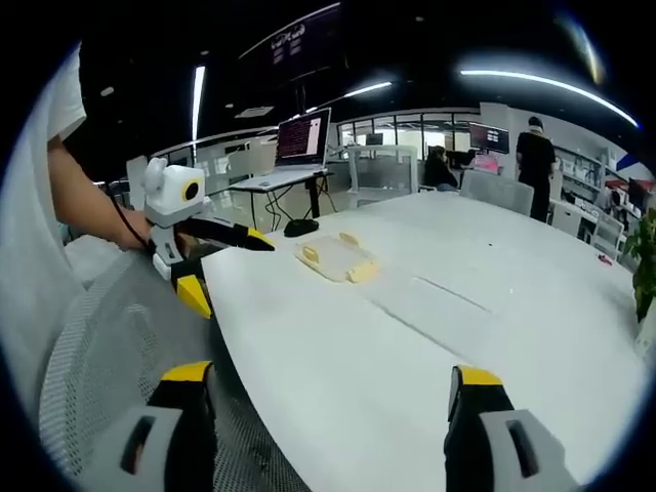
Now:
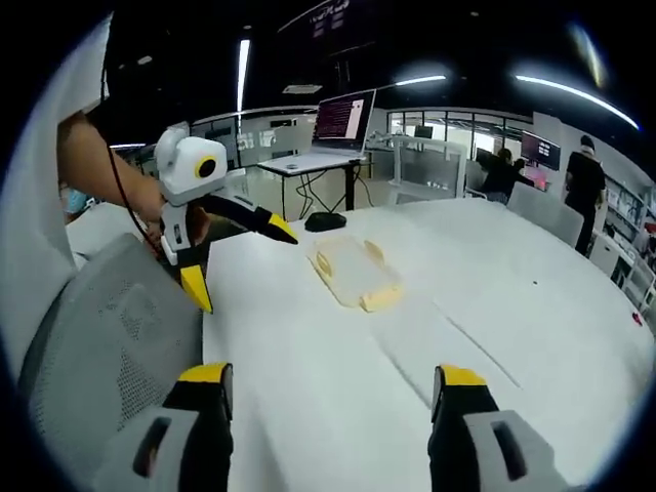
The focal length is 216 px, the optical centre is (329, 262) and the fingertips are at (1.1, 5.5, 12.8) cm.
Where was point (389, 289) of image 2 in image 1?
[368, 263]
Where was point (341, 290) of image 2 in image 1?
[329, 271]
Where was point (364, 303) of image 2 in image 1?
[350, 277]
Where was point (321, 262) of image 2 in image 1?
[308, 254]
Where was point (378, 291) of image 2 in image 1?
[360, 266]
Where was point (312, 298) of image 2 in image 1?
[306, 281]
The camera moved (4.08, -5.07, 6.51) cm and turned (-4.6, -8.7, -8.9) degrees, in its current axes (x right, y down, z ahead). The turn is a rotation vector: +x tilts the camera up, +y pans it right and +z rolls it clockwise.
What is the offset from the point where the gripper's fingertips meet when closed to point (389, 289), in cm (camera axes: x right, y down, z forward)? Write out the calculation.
In image 1: (368, 263)
Lens distortion: small
Corrected for the turn = (368, 263) rotated by (4.6, 8.7, 8.9) degrees = (404, 254)
Disparity in y = 254 - 289 = -35 px
Pixels from centre = 254 - 262 = -8 px
Depth = (focal length * move down - pixels from centre * move ahead) / disparity = (216 * (-5.07) - (-8) * 6.51) / (-35) = (-1095.12 - (-52.08)) / (-35) = -1043.04 / (-35) = 29.8 cm
Right of the camera: about 8.5 cm
Down from the camera: about 3.9 cm
Offset = (right, down, depth) - fingertips = (8.5, 3.9, 29.8) - (1.1, 5.5, 12.8) = (7.4, -1.6, 17.0) cm
Would closing now pinch that exact spot? no
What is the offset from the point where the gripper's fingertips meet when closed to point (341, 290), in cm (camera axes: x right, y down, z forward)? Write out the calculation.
In image 1: (329, 271)
Lens distortion: small
Corrected for the turn = (329, 271) rotated by (4.6, 8.7, 8.9) degrees = (362, 256)
Disparity in y = 256 - 290 = -34 px
Pixels from centre = 256 - 262 = -6 px
Depth = (focal length * move down - pixels from centre * move ahead) / disparity = (216 * (-5.07) - (-6) * 6.51) / (-34) = (-1095.12 - (-39.06)) / (-34) = -1056.06 / (-34) = 31.1 cm
Right of the camera = (x - centre x) * depth / focal length = (341 - 329) * 31.1 / 216 = 1.7 cm
Down from the camera = (y - centre y) * depth / focal length = (290 - 262) * 31.1 / 216 = 4.0 cm
Offset = (right, down, depth) - fingertips = (1.7, 4.0, 31.1) - (1.1, 5.5, 12.8) = (0.6, -1.5, 18.3) cm
Would closing now pinch that exact spot? no
